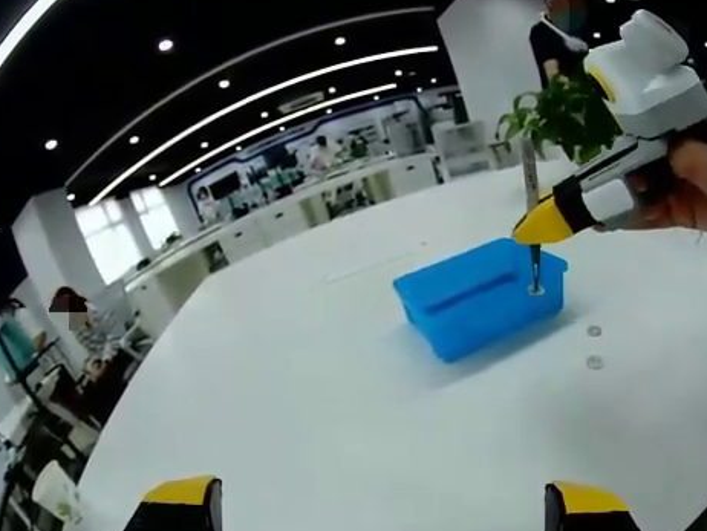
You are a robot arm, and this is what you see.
measured depth of the surface at (x=628, y=450) (cm):
13
the surface at (x=498, y=230) depth (from camera) (cm):
56
farther one between the surface at (x=293, y=202) and the surface at (x=316, y=453):
surface at (x=293, y=202)
the surface at (x=110, y=361) to the surface at (x=421, y=144) straight line (cm):
335
range the surface at (x=136, y=190) to the surface at (x=628, y=450) (cm):
639
lens-to-surface at (x=421, y=144) distance (cm):
327
the surface at (x=136, y=190) z distance from camera (cm):
478
the surface at (x=110, y=361) camera depth (cm):
154
